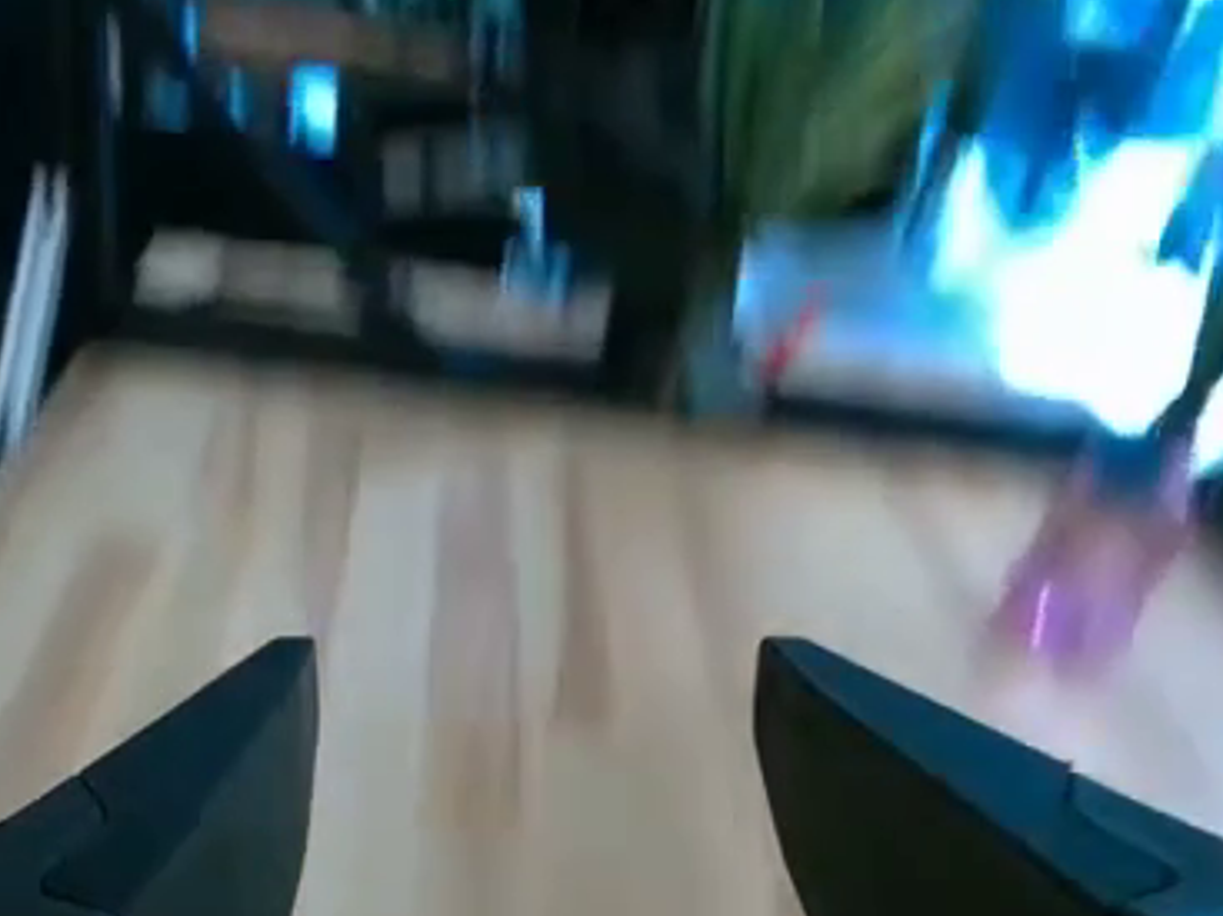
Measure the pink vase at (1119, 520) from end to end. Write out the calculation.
True size ≈ 12.6 cm
Endpoints: (1040, 661), (1163, 443)
Size in pixels = √((1163 - 1040)² + (661 - 443)²) = 250 px
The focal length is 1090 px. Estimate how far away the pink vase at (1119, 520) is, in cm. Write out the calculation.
Distance = focal length · true size / size in pixels = 1090 · 12.6 / 250 = 54.9 cm
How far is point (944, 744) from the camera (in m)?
0.081
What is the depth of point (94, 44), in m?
0.586
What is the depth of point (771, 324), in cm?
80.4
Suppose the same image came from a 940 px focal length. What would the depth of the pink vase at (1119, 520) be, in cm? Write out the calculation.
Distance = focal length · true size / size in pixels = 940 · 12.6 / 250 = 47.4 cm
